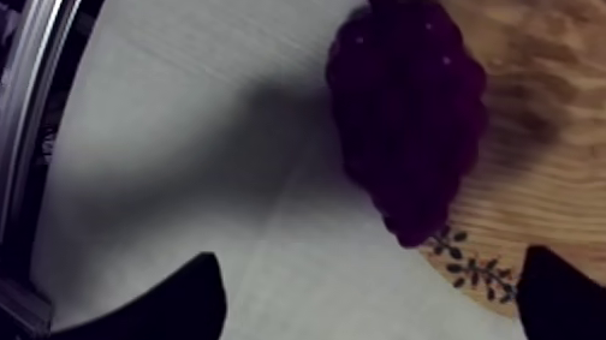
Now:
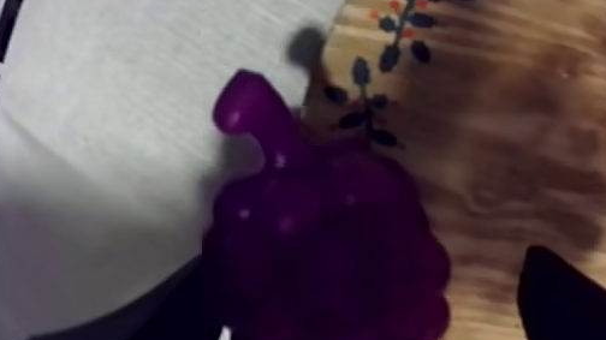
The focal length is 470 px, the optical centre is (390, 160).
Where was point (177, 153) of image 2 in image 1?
[274, 41]
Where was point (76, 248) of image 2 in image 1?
[170, 135]
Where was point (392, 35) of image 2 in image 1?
out of view
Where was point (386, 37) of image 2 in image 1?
out of view
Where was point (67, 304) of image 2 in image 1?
[150, 195]
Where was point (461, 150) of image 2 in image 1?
[477, 29]
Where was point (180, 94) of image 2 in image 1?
out of view
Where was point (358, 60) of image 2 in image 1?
out of view
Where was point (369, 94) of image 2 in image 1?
out of view
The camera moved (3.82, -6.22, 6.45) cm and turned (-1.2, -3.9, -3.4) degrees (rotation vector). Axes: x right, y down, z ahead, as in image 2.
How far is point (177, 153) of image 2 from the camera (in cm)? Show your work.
Same point in image 1: (274, 41)
Lens distortion: too large to triangulate
Depth by eye ≈ 15.4 cm
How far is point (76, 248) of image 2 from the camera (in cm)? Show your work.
Same point in image 1: (170, 135)
Lens distortion: too large to triangulate
Depth by eye ≈ 16.7 cm
